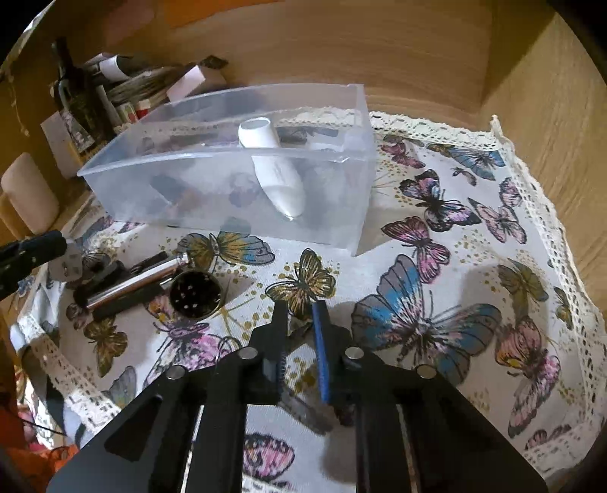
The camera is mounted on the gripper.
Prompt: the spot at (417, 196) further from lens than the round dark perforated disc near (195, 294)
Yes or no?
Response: yes

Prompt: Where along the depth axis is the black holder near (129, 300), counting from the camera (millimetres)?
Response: about 136 millimetres

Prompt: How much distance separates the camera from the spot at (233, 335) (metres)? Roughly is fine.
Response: about 0.13 metres

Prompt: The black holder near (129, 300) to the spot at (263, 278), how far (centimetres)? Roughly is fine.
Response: about 10 centimetres

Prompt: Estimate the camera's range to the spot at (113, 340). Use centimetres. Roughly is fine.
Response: about 12 centimetres

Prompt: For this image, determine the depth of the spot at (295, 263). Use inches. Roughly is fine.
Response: about 6 inches

